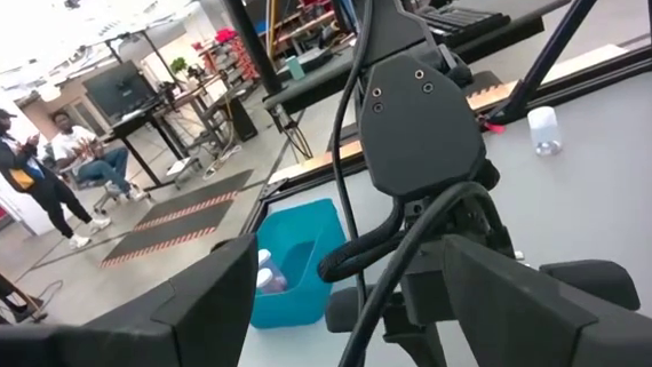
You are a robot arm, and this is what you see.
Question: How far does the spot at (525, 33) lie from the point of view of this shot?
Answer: Around 85.6 cm.

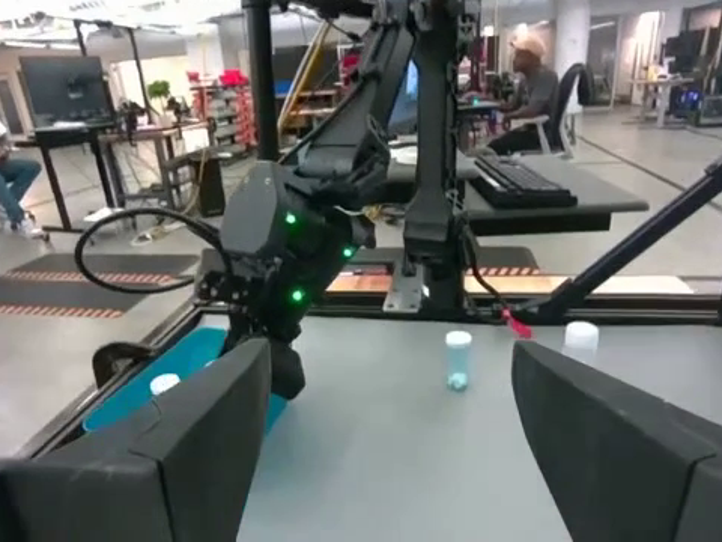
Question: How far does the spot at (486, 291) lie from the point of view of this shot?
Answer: Around 69.6 cm.

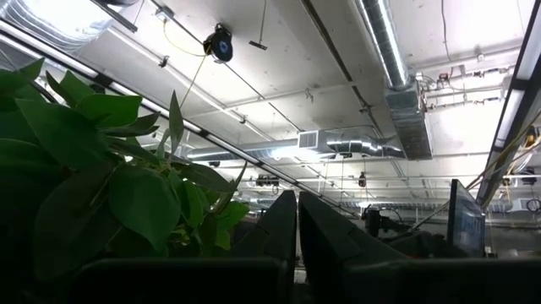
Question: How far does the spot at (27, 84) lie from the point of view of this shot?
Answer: Around 12.1 cm.

